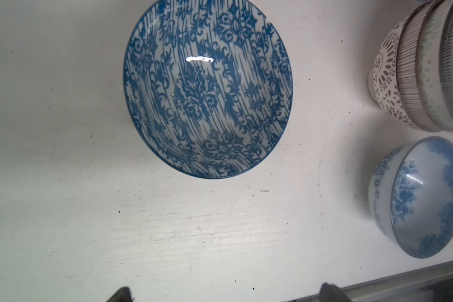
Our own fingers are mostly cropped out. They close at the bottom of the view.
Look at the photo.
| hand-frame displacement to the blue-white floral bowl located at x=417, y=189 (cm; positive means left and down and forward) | [-22.9, 7.5, 18.6] |
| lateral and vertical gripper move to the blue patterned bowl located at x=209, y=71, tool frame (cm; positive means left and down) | [1.8, -5.9] |
